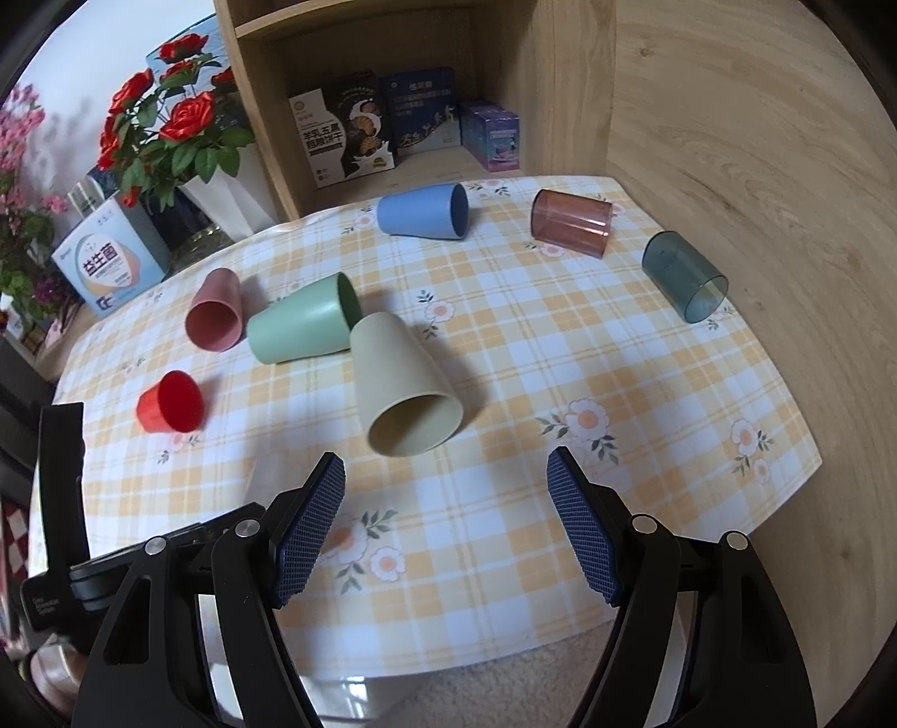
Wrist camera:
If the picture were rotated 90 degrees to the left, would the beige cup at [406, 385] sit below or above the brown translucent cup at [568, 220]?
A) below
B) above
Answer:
A
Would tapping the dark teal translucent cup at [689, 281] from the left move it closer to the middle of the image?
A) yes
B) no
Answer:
B
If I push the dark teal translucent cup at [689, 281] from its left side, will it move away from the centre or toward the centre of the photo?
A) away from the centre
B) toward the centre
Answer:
A
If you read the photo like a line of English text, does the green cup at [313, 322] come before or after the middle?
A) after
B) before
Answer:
B
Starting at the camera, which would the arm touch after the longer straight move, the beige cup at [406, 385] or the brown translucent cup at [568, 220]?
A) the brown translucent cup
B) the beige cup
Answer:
A
